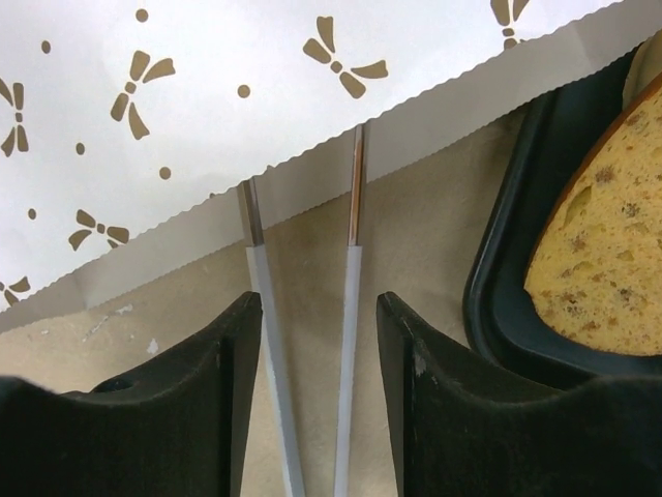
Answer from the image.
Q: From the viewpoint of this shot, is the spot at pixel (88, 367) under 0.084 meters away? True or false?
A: false
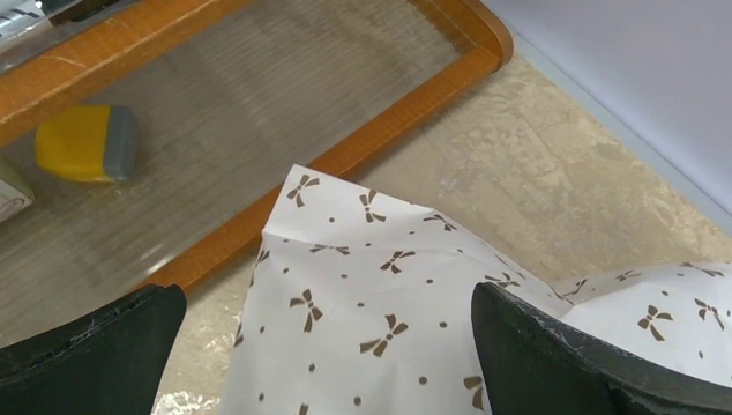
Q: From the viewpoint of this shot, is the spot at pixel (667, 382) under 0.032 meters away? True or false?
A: false
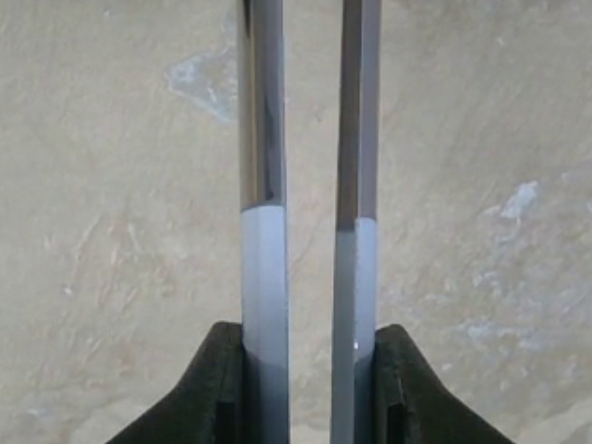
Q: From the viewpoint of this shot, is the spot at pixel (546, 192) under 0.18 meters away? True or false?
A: false
